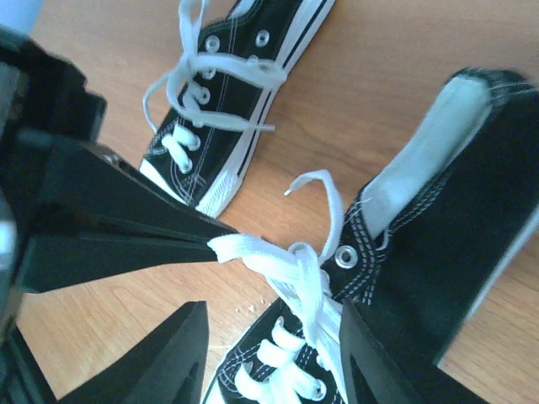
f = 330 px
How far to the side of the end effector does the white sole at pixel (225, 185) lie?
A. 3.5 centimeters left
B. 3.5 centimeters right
A. 3.5 centimeters left
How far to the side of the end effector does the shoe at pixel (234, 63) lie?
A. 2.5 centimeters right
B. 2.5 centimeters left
B. 2.5 centimeters left
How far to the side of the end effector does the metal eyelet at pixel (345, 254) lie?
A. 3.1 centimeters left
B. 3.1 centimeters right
B. 3.1 centimeters right
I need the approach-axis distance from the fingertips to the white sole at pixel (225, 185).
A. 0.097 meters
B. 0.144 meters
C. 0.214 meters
B. 0.144 meters
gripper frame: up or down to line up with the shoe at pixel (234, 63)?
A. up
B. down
A. up
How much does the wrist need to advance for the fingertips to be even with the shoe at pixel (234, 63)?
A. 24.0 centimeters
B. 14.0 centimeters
B. 14.0 centimeters
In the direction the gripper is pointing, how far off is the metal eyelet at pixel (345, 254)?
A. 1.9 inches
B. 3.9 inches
A. 1.9 inches
